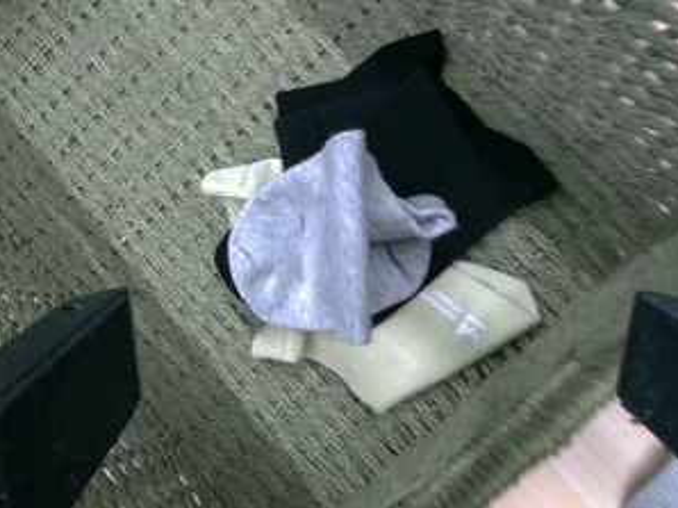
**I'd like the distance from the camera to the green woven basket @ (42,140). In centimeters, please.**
29.1 centimeters

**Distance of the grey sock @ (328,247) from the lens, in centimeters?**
18.8 centimeters

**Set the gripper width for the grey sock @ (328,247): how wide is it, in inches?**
3.1 inches

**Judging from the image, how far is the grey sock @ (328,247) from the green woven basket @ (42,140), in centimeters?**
21.1 centimeters

